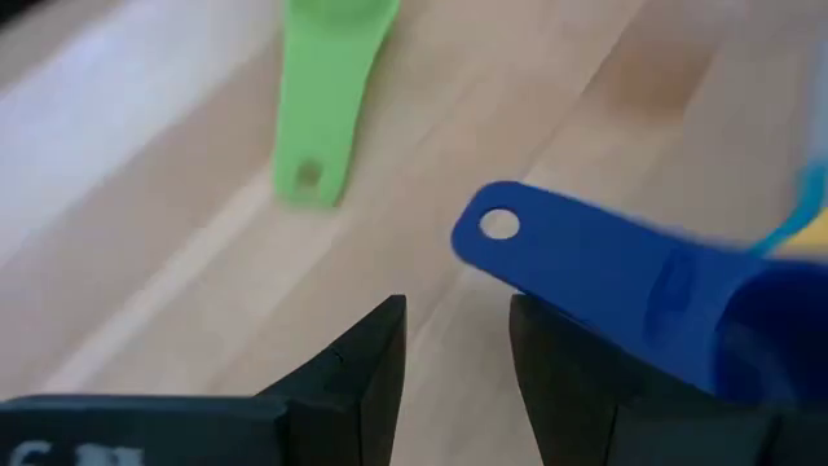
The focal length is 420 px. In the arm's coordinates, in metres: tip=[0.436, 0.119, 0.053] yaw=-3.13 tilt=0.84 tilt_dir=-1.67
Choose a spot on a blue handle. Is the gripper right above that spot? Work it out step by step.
Blue handle: at (569, 266)
Where the gripper would land: (430, 352)
Offset right in the picture ≈ 0.026 m
Offset up in the picture ≈ 0.008 m
Picture right, in the arm's axes = (cos(yaw), sin(yaw)) = (cos(-3.13), sin(-3.13)) = (-1.000, -0.012)
Picture up, in the arm's axes = (-sin(yaw), cos(yaw)) = (0.012, -1.000)
Move = offset right × picture right + offset up × picture up = 0.026 × (-1.000, -0.012) + 0.008 × (0.012, -1.000) = (-0.026, -0.008) m
Target = tip + move = (0.436, 0.119) + (-0.026, -0.008) = (0.410, 0.111) m
Distance to move = √((-0.026)² + (-0.008)²) = 0.027 m
Lined up (within 0.02 m)? 0.027 ≥ 0.02, so no
